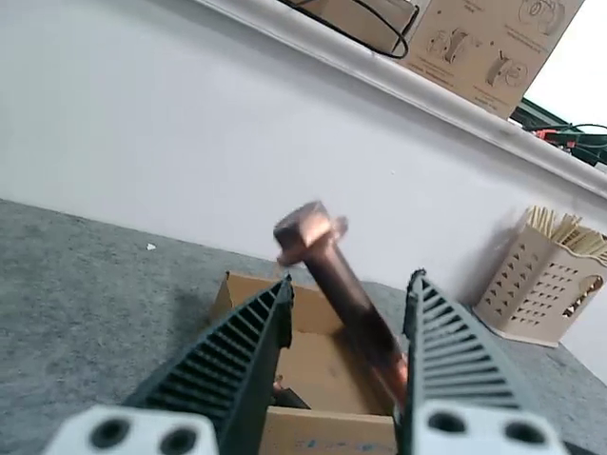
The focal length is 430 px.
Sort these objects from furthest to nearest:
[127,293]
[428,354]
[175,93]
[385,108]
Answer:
[385,108] → [175,93] → [127,293] → [428,354]

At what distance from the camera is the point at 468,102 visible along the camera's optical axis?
47.9 centimetres

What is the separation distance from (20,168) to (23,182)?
0.54 inches

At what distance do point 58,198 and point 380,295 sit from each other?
1.361 feet

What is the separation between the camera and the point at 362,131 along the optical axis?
1.657ft

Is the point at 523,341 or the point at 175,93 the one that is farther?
the point at 523,341

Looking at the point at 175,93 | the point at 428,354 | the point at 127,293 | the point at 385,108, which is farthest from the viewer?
the point at 385,108

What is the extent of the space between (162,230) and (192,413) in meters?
0.424

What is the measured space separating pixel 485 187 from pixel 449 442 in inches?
22.94

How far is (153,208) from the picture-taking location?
1.547 ft

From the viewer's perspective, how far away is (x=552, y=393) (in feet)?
1.901

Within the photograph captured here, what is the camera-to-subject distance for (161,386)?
92 mm

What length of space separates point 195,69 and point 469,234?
44.0cm

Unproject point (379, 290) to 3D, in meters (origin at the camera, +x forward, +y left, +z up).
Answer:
(0.618, -0.109, -0.091)

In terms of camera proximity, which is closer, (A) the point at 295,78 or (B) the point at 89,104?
(B) the point at 89,104

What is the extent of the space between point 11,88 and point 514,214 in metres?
0.637

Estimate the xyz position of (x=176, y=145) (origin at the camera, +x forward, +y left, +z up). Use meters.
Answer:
(0.447, 0.132, 0.086)

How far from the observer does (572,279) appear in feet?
2.020

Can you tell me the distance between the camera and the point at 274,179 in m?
0.500

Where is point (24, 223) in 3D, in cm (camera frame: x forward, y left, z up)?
(40.0, 25.9, 0.4)

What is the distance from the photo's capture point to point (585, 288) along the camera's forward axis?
0.640 meters

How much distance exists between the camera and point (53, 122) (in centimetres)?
40.3

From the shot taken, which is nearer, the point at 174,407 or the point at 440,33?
the point at 174,407
